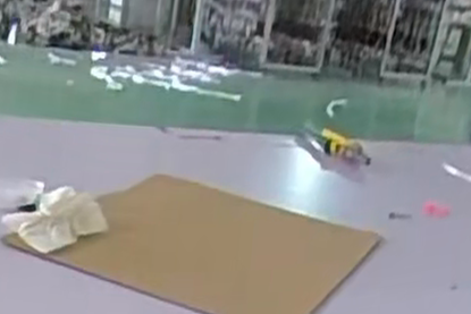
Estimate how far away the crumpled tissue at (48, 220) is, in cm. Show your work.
Edge pixels: (14, 234), (97, 200)
True size ≈ 9.3 cm
Size in pixels = sqrt((97 - 14)^2 + (234 - 200)^2) = 90 px
Focal length ≈ 870 px
Distance from the camera = focal length * true size / size in pixels = 870 * 9.3 / 90 = 89.9 cm
